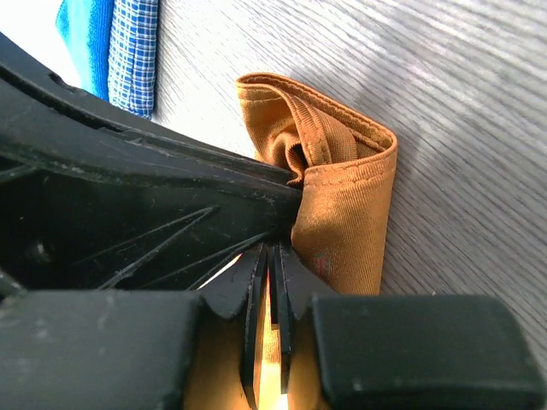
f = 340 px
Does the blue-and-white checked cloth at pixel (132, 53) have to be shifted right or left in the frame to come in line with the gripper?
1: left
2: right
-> 2
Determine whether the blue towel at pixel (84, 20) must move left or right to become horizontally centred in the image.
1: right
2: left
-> 1
